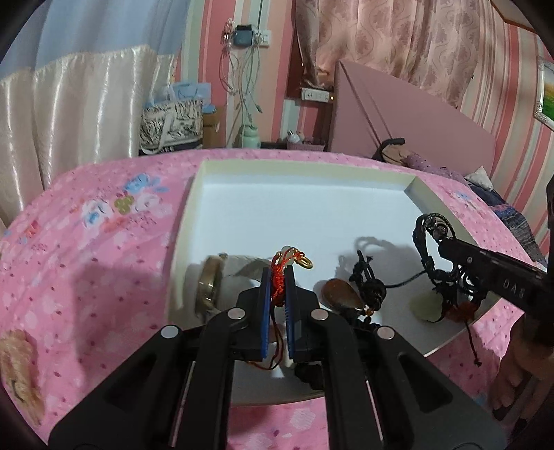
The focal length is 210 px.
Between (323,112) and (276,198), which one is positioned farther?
(323,112)

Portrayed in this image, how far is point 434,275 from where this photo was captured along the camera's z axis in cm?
13.8

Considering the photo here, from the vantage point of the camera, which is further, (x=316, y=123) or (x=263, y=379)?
(x=316, y=123)

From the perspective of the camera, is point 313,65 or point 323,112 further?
point 323,112

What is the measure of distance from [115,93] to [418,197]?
68.5 centimetres

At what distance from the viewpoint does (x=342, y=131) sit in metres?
0.99

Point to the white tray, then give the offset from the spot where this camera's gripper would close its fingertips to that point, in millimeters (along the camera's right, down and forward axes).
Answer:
(312, 166), offset (46, -103, 137)

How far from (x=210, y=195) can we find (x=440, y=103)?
64.24 inches

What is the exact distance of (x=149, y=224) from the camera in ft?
0.63

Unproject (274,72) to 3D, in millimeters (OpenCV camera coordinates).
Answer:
(-11, -730, 874)

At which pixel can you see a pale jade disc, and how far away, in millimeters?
(426,306), 149 millimeters

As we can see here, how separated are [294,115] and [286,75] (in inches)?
8.80

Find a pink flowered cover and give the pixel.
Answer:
(87, 242)

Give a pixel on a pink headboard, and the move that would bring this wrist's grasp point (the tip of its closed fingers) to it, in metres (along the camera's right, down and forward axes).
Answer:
(398, 114), offset (0.704, -0.643, 0.849)

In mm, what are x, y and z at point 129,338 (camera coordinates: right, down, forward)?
(-103, 83, 106)

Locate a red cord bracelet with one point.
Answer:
[281, 273]

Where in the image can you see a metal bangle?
(208, 289)

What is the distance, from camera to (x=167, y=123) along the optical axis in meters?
0.56

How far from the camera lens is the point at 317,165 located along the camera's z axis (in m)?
0.27

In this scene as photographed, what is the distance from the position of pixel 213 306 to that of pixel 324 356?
7.0cm

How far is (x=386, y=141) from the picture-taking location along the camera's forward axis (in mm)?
1035

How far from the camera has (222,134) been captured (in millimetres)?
1021

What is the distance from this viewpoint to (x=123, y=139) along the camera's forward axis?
420mm
